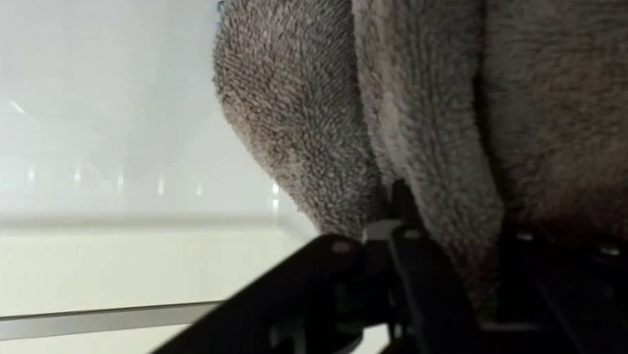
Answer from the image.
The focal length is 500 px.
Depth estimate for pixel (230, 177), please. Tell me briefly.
Depth: 5.1 ft.

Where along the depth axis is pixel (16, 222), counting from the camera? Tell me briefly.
Depth: 4.6 ft.

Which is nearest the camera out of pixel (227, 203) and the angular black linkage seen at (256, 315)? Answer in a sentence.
It looks like the angular black linkage seen at (256, 315) is nearer.

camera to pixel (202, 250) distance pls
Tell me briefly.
Estimated at 5.1 ft.

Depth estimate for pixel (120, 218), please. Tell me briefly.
4.8 ft from the camera.

